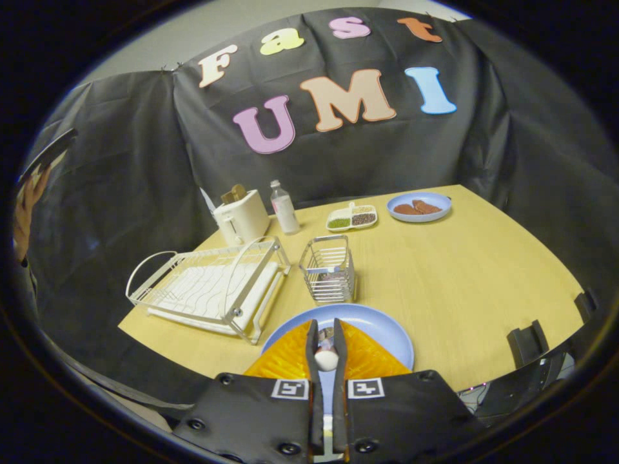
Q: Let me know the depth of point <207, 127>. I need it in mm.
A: 919 mm
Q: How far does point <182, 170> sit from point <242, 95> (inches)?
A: 22.4 in
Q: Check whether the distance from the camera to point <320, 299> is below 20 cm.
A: nope
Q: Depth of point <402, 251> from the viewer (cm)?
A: 44.1 cm
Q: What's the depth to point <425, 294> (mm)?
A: 305 mm
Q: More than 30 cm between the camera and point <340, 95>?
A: yep
